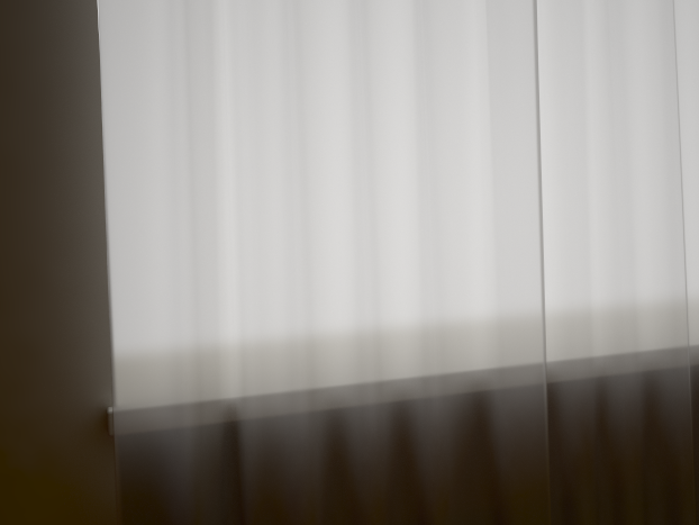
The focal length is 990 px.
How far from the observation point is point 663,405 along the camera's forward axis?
178 cm

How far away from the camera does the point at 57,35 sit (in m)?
1.52

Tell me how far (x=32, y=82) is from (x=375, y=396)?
2.37 feet

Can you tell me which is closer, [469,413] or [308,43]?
[308,43]

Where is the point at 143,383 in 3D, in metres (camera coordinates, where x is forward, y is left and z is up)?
(1.52, 0.31, -0.18)

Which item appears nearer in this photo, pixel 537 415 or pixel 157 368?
pixel 157 368

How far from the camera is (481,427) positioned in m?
1.71

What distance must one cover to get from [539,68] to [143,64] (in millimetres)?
673

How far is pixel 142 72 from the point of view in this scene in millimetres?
1482

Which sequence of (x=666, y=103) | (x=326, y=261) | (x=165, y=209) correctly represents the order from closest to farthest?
(x=165, y=209) < (x=326, y=261) < (x=666, y=103)

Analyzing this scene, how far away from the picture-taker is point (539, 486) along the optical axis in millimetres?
1686

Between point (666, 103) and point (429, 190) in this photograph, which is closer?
point (429, 190)

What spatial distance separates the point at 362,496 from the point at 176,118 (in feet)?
2.16

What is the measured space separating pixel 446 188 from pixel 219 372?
1.53ft

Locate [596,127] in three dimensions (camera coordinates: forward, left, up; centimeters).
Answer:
(171, -43, 23)

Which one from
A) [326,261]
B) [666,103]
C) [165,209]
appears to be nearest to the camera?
[165,209]

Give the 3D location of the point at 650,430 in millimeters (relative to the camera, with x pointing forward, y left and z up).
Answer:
(1783, -535, -296)

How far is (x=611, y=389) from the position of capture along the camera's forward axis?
5.73 ft

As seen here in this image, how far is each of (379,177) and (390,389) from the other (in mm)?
346

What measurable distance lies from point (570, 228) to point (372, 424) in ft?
1.55

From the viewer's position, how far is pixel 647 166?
1740mm

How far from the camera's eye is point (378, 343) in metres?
1.59

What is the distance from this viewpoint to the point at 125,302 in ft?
4.94
